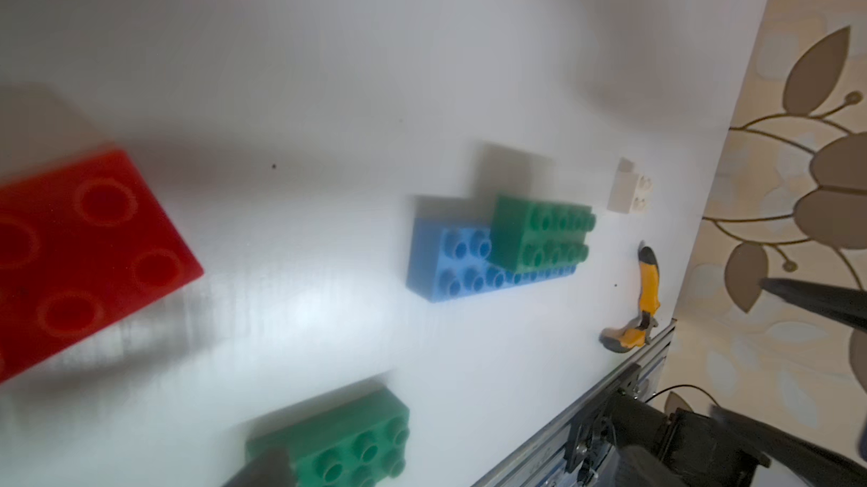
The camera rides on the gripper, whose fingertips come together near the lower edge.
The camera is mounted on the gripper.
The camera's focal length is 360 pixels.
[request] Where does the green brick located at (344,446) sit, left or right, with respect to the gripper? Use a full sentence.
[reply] Measured against the claw, the green brick located at (344,446) lies left.
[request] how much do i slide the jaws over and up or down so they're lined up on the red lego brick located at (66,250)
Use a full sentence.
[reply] Aiming the tool tip at the red lego brick located at (66,250) without moving forward requires 7.8 centimetres to the left and 5.8 centimetres up.
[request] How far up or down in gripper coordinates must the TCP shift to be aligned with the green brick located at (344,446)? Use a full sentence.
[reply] The TCP, moving up or down in the gripper frame to center on the green brick located at (344,446), needs to go 3.8 centimetres down.
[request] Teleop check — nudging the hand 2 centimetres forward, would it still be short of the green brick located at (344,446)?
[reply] yep
